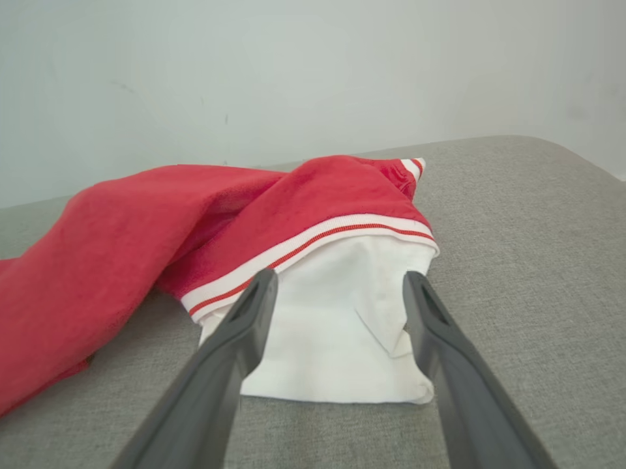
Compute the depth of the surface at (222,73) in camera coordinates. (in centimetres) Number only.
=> 55.9
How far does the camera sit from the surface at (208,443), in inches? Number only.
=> 2.6
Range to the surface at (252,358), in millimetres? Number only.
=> 86
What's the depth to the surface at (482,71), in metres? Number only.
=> 0.563
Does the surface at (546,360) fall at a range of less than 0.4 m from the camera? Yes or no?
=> Yes.
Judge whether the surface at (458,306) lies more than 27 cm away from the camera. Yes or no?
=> No.
